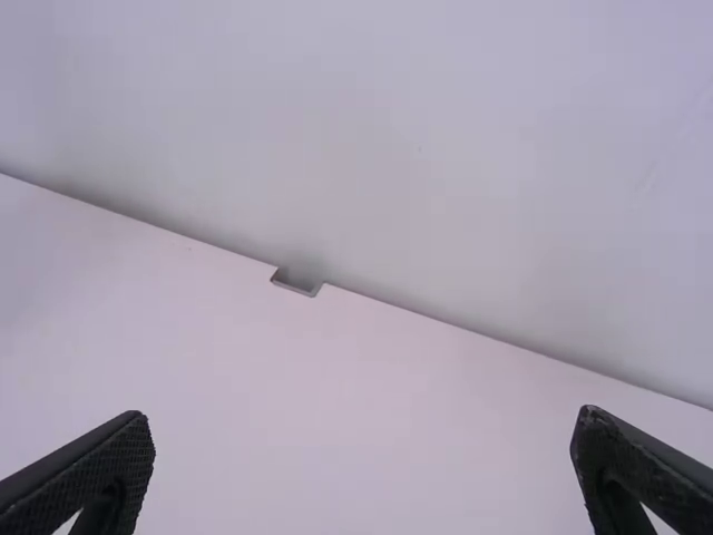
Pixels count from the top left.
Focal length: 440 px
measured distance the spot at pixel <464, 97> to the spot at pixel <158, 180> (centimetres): 42.4
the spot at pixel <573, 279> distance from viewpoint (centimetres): 47.0
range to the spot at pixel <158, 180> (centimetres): 59.8
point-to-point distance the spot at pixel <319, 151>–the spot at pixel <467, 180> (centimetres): 16.3
